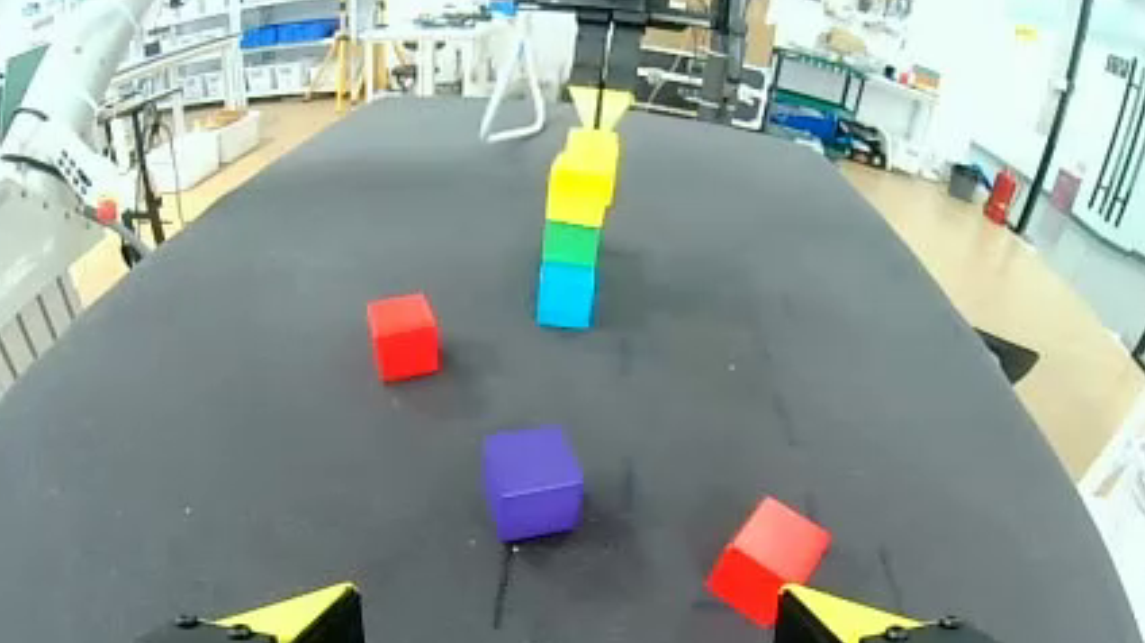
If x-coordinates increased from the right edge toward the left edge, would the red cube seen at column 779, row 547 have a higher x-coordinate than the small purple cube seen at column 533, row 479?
no
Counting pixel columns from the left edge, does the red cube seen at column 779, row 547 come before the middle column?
no
